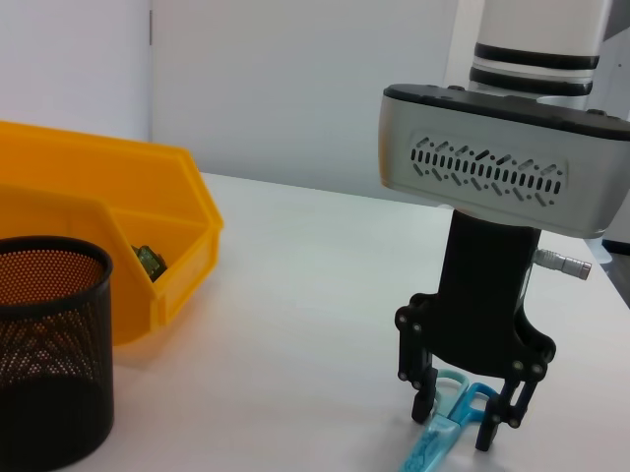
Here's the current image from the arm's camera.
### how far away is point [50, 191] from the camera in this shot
approximately 37.3 cm

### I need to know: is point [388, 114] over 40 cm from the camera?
no

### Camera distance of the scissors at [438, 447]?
approximately 36.2 cm

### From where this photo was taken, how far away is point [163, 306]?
approximately 40.1 cm

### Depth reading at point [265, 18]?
approximately 77.8 cm

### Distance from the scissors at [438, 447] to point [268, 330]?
approximately 16.5 cm

